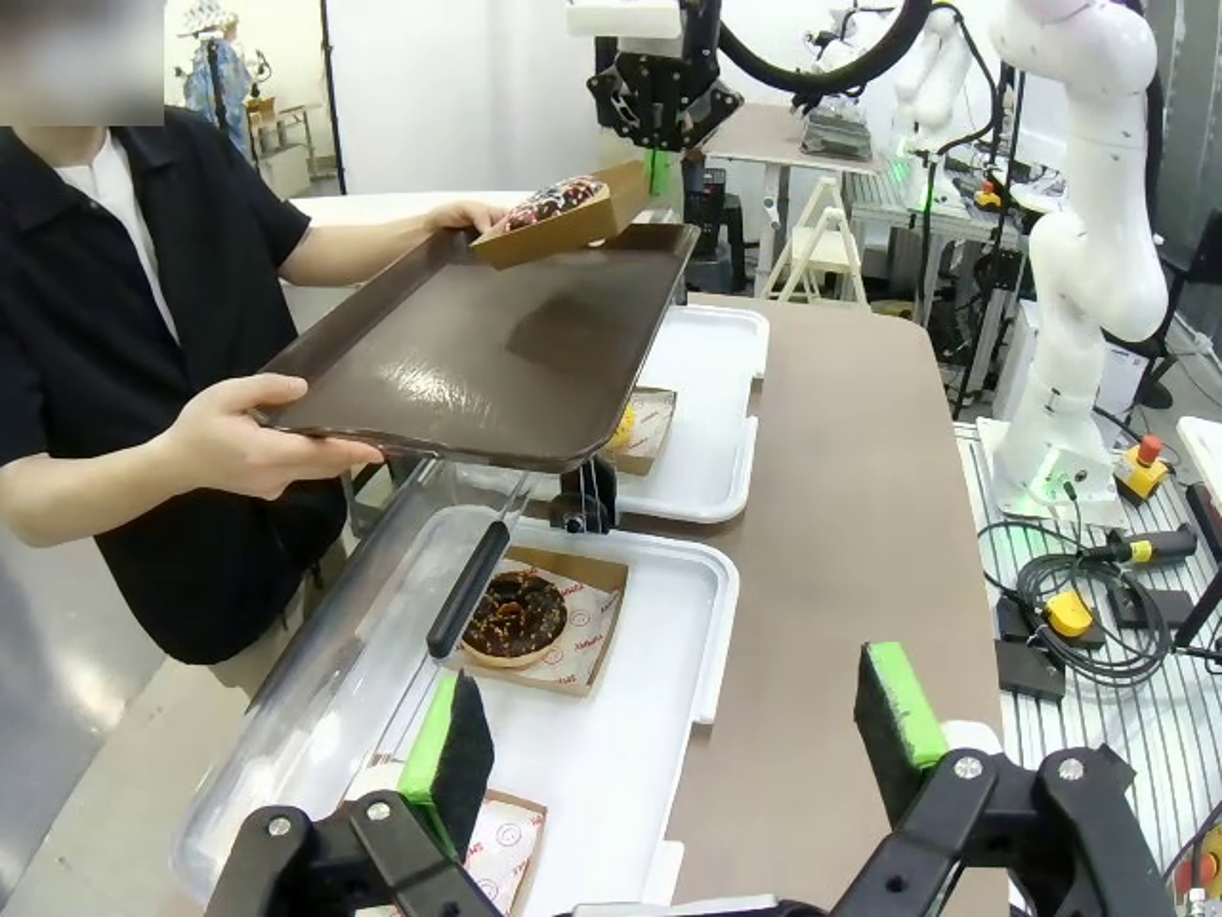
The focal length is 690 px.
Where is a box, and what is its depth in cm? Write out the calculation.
Position in the image: (604, 218)
Opposite edges: (493, 265), (646, 182)
Apparent size = sqrt((646 - 493)**2 + (265 - 182)**2) = 174 px
True size ~ 14.4 cm
Distance = focal length * true size / apparent size = 690 * 14.4 / 174 = 57.1 cm
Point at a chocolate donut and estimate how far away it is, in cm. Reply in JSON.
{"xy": [520, 619], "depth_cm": 55.4}
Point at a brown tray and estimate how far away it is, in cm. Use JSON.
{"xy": [388, 363], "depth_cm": 49.4}
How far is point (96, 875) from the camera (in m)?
1.065
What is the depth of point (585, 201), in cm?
52.5
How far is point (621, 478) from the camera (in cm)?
71.8
